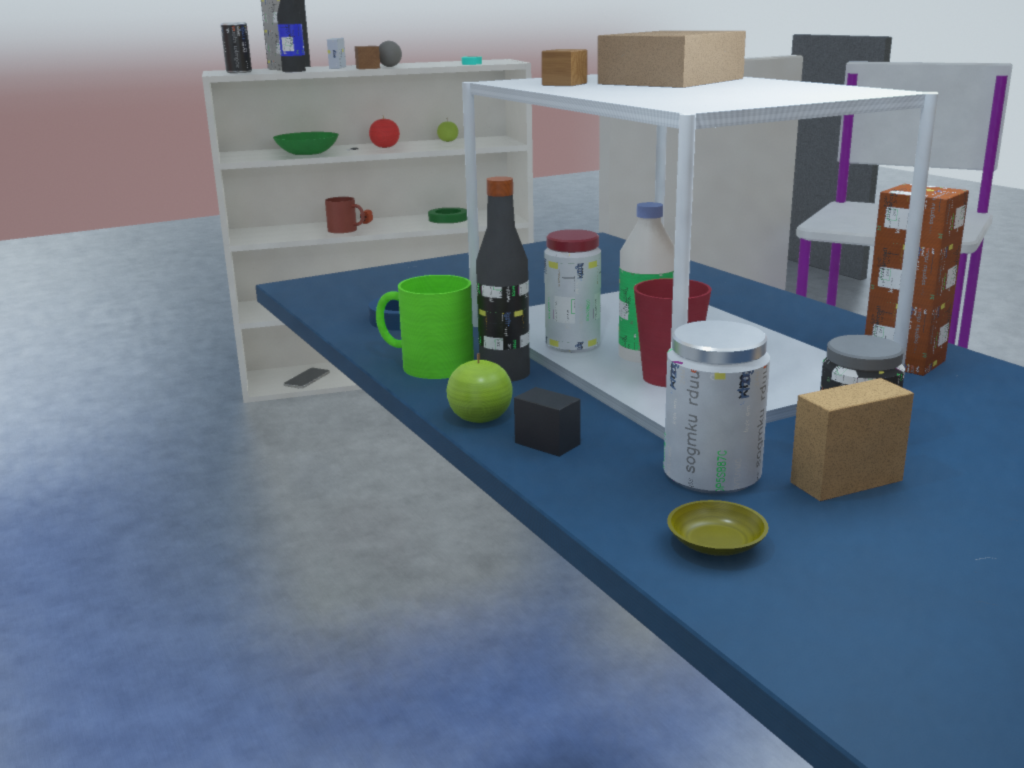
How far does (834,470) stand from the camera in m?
0.878

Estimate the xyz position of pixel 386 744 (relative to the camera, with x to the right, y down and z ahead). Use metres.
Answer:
(-0.188, 0.540, 1.509)

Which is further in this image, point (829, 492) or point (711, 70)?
point (711, 70)

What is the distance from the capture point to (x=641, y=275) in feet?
3.769

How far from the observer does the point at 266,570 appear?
197.9cm

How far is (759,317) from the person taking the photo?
1.387 metres

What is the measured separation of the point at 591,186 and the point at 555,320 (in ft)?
15.706

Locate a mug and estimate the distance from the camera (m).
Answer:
[432, 324], 1.167 m

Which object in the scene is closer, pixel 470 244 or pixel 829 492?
pixel 829 492

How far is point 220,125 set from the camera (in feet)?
9.041

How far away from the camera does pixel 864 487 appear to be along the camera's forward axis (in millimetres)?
900

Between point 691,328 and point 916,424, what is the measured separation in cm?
30.0

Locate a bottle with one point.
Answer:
[503, 285]

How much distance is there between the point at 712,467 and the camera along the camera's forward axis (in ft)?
2.913

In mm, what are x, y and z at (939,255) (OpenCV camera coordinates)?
(472, -142, 1112)

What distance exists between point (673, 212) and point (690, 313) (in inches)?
59.46

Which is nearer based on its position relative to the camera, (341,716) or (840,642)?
(840,642)

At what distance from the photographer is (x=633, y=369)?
1.167 m

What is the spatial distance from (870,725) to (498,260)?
66.1 cm
